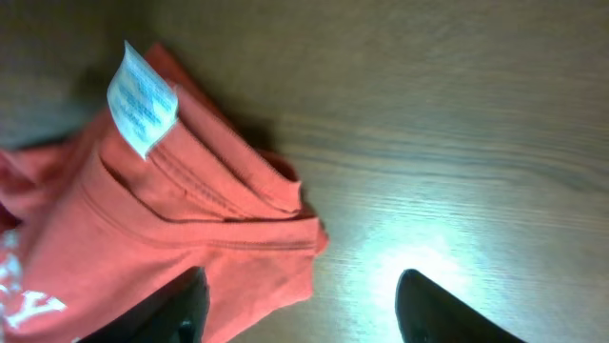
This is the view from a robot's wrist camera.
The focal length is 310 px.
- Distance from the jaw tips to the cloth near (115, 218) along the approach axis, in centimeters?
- About 6.6 cm
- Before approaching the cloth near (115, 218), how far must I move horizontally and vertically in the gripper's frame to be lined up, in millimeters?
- 100 mm to the left; 20 mm down
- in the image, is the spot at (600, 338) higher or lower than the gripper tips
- Lower
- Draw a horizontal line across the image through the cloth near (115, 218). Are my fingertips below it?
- Yep
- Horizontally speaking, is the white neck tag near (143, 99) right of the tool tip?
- Nope
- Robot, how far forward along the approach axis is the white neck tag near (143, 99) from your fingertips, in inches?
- About 2.8 in
